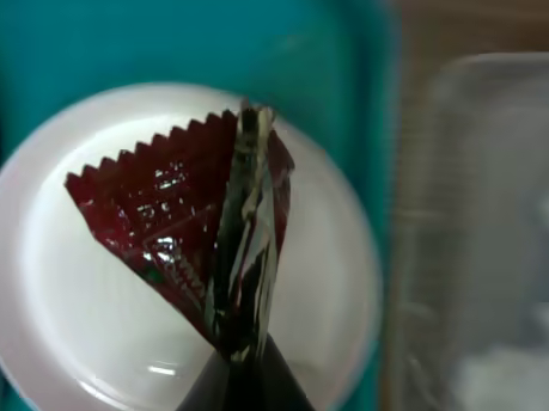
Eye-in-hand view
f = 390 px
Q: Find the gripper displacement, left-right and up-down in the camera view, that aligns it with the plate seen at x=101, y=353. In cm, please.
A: 7.6 cm left / 8.2 cm down
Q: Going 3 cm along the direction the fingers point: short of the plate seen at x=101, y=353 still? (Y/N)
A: Y
